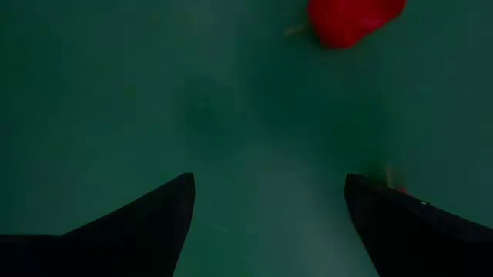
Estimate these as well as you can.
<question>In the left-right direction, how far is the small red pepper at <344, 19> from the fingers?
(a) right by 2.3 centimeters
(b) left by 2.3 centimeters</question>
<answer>(a) right by 2.3 centimeters</answer>
